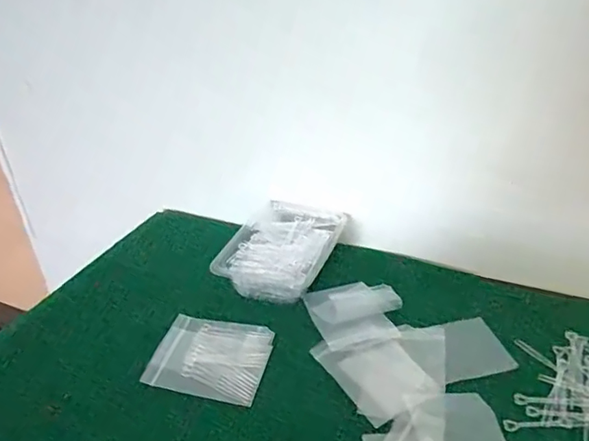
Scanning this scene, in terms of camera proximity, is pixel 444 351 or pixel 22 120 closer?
pixel 444 351

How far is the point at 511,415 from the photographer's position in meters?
0.487

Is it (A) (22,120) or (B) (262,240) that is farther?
(A) (22,120)

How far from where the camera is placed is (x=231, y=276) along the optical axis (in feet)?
2.089

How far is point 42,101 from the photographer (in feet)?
3.209

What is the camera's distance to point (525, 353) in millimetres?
546

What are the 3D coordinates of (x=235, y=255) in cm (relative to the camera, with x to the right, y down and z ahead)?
(-7.5, 4.4, 65.4)

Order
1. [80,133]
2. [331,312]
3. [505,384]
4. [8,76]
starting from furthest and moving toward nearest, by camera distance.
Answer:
[80,133] > [8,76] > [331,312] > [505,384]

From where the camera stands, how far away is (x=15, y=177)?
3.318ft

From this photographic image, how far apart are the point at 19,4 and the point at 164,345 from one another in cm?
65.3

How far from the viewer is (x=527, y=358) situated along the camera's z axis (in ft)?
1.772

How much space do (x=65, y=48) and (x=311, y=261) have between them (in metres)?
0.665

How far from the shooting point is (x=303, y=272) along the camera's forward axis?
24.36 inches

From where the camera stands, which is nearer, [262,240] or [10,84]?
[262,240]

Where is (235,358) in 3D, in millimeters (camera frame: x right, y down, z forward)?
(-64, 149, 564)

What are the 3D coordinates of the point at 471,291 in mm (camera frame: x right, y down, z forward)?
(218, 88, 642)

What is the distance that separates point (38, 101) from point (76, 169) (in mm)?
164

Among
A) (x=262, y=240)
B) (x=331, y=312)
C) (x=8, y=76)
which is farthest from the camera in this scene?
(x=8, y=76)

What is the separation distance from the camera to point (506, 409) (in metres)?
0.492

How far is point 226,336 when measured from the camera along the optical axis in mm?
591

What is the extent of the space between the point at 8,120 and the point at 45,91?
0.278 ft

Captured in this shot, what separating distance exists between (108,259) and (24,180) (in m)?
0.406
